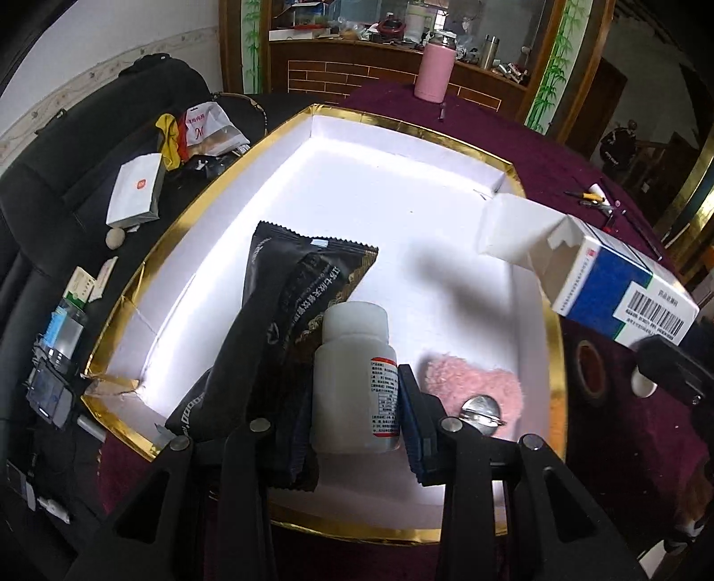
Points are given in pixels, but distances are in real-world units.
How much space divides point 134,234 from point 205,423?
2.774 feet

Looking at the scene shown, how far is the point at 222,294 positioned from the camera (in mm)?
154

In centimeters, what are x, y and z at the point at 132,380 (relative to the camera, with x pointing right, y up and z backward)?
(-12.1, -4.3, -10.7)

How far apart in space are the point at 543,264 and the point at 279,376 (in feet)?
0.397

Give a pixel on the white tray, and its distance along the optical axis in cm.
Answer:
(357, 179), 23.4 cm

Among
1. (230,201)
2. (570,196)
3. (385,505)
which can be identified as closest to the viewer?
(385,505)

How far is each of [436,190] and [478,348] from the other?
0.532ft

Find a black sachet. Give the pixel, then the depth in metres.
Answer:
(308, 286), 0.118 metres

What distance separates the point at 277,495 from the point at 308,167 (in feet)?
0.832

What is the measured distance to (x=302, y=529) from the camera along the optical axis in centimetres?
7.0

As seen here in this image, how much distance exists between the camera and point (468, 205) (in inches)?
9.49

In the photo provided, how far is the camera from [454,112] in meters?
0.446

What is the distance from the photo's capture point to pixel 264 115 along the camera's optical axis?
0.870 m

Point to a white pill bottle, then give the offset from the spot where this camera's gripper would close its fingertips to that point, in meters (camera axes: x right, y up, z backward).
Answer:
(355,380), offset (0.000, 0.006, 0.035)

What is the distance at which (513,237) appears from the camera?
104 millimetres

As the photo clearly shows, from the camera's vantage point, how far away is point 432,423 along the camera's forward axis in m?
0.079

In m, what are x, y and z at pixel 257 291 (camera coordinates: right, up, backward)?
(-0.041, 0.004, -0.109)

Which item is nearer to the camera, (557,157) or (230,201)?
(230,201)

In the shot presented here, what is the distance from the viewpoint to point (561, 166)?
41.4cm

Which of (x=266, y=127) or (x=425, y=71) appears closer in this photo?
(x=425, y=71)
